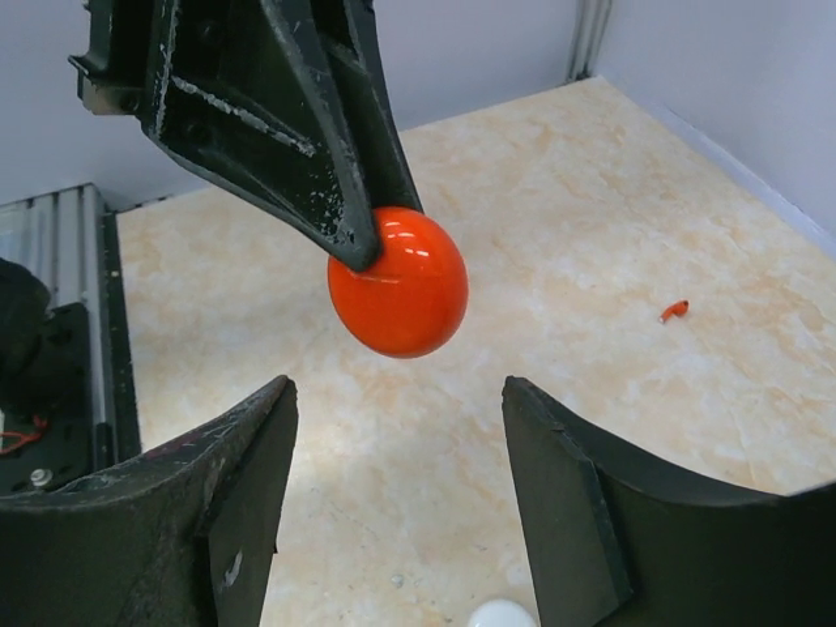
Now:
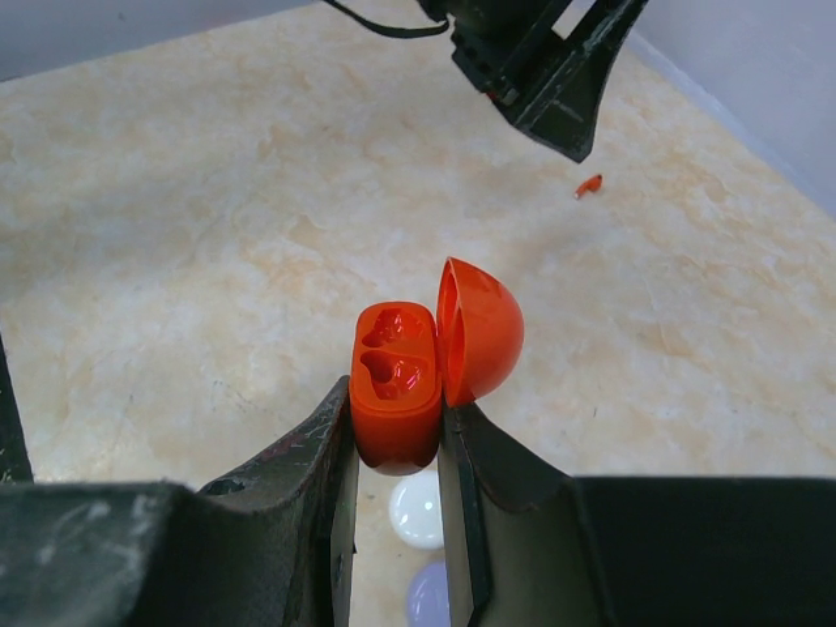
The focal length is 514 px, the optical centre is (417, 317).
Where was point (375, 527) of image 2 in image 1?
out of view
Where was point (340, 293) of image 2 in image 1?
[428, 409]
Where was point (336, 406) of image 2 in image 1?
on the gripper
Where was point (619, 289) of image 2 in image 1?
[705, 421]
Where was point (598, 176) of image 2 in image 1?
[684, 301]
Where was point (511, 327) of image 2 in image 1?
moved
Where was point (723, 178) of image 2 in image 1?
[820, 304]
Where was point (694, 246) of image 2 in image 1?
[787, 378]
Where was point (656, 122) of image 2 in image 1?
[746, 243]
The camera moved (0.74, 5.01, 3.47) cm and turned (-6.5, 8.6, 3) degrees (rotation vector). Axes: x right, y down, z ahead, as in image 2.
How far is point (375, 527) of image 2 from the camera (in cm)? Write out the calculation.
In image 1: out of view, so can't triangulate
Estimated depth ≈ 33.1 cm
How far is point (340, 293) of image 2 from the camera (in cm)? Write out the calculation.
In image 1: (428, 409)
Lens distortion: small
Corrected for the turn = (428, 409) rotated by (6.5, -8.6, -3) degrees = (354, 351)
Disparity in y = 351 - 293 = 58 px
Pixels from centre = 351 - 317 = 34 px
Depth = (focal length · move down - pixels from centre · move ahead) / disparity = (514 · 5.01 - 34 · 3.47) / 58 = (2575.14 - 117.98) / 58 = 2457.16 / 58 = 42.4 cm
